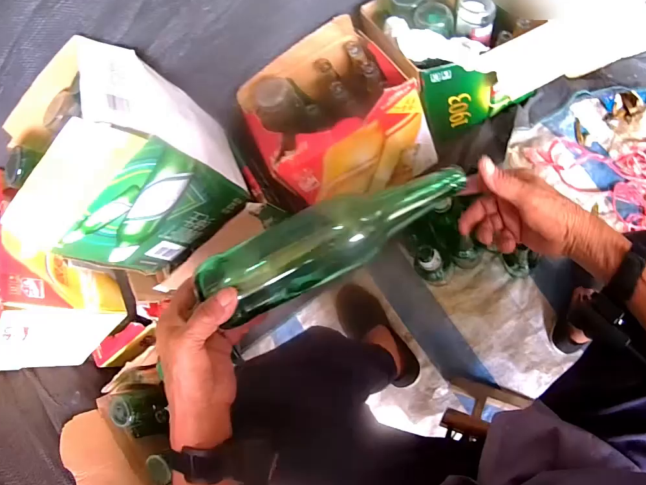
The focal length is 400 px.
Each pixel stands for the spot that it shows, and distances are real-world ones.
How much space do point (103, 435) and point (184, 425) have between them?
0.527 meters

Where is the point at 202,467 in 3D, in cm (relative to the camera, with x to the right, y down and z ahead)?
(-11.1, 19.6, 30.1)

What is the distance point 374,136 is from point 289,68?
0.241 metres

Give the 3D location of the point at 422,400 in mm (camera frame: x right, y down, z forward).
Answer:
(209, 337, 784)

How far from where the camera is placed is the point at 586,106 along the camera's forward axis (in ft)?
2.525

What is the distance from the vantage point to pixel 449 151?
2.886ft

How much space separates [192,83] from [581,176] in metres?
0.849

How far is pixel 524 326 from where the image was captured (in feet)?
2.413

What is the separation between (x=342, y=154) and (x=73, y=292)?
53.7cm

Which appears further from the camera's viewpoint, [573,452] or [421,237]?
[421,237]

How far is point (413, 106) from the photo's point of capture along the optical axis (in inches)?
26.37

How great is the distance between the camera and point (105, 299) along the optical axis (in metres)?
0.658

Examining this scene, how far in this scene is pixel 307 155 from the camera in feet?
2.240

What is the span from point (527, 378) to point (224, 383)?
2.126 feet

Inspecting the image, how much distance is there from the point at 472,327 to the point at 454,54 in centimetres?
53.1

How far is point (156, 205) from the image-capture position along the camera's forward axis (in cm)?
58.4

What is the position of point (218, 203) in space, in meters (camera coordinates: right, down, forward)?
(-0.184, -0.070, 0.688)

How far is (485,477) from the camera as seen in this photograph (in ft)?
1.213

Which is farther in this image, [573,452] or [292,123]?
[292,123]

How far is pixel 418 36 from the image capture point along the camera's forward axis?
0.600 meters

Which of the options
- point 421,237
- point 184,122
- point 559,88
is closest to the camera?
point 184,122

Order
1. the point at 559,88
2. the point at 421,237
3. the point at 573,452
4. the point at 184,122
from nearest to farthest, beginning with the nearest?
the point at 573,452
the point at 184,122
the point at 421,237
the point at 559,88

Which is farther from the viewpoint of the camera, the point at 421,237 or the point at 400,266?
the point at 400,266
